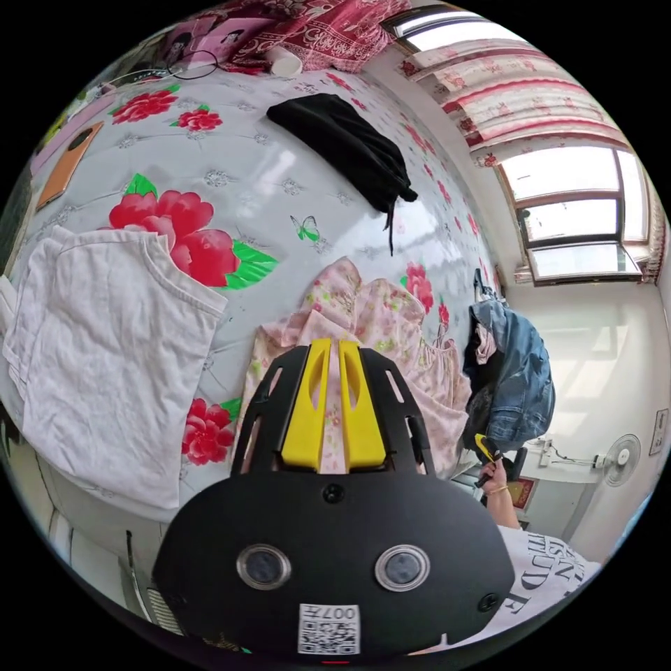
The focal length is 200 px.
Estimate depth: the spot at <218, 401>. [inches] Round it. Approximately 8 inches.
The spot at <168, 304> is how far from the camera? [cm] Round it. It's about 15 centimeters away.
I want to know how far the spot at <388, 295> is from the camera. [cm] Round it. Depth: 40 centimeters.
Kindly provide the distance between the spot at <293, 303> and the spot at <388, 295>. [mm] I'd say 218 millimeters.
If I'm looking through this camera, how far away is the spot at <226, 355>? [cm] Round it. The camera is 21 centimeters from the spot at <226, 355>.
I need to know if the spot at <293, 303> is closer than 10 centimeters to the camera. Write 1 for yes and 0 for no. 0
